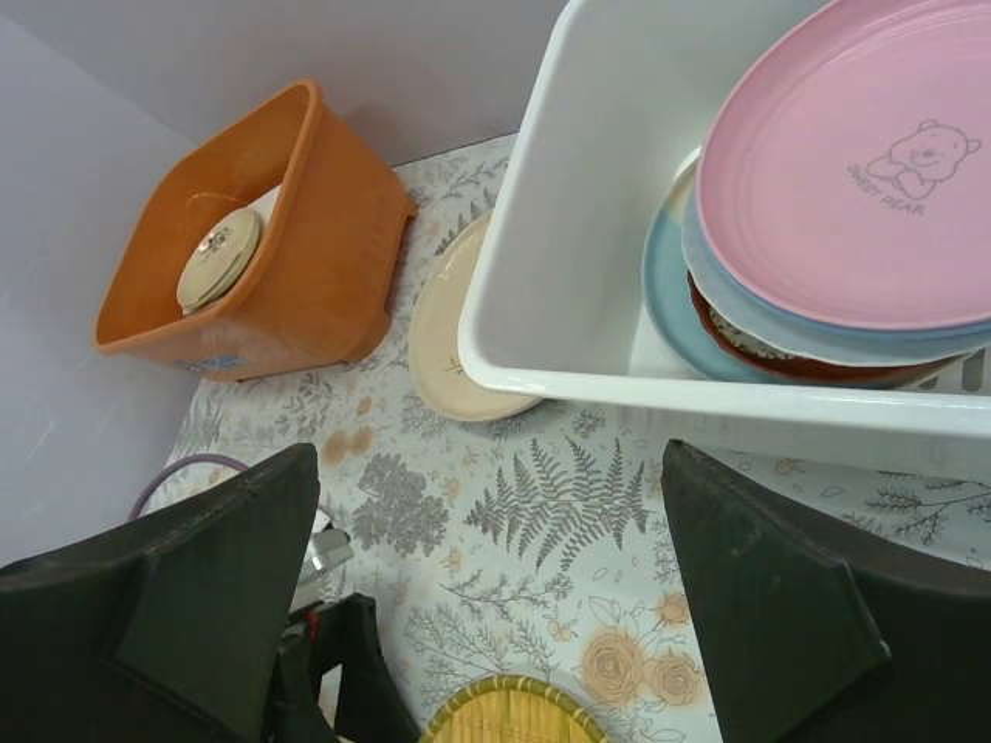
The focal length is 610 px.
### From the wrist camera view, is the pink plate at <844, 171> on the gripper's left side?
Nope.

### How far back from the lens is the pink plate at <844, 171>, in centimetres? Leave out the unit.
30.2

